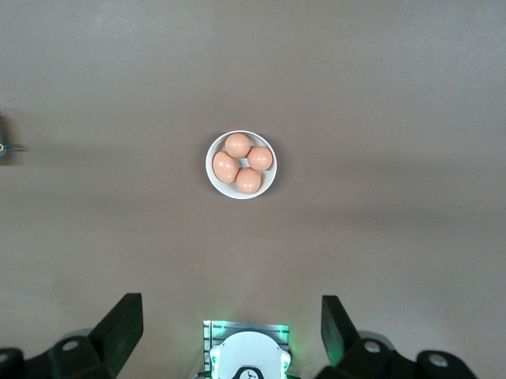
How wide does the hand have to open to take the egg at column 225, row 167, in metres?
0.047 m
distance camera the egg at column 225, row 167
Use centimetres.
51.6 cm
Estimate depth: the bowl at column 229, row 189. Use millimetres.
533 mm
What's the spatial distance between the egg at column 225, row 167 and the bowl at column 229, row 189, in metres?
0.041 m
